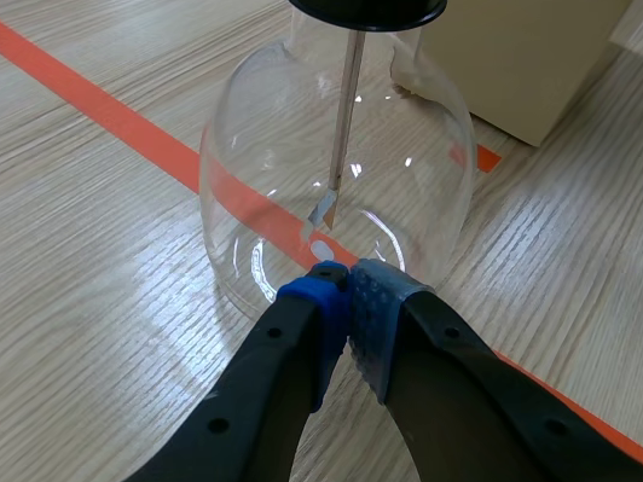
In the depth comparison of the surface at (29, 21) and the surface at (145, 152), the closer one is the surface at (145, 152).
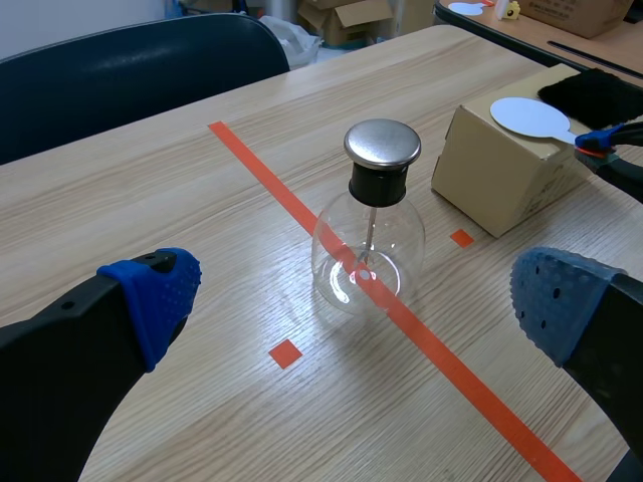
In the depth comparison of the surface at (398, 432) and the surface at (241, 327), the closer one is the surface at (398, 432).
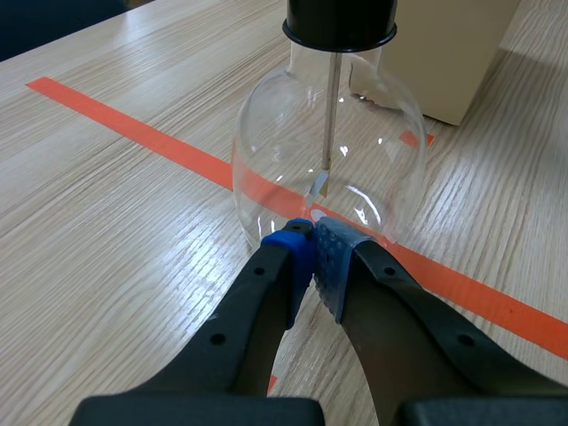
In the depth comparison of the surface at (349, 33) and the surface at (31, 37), the closer one is the surface at (349, 33).
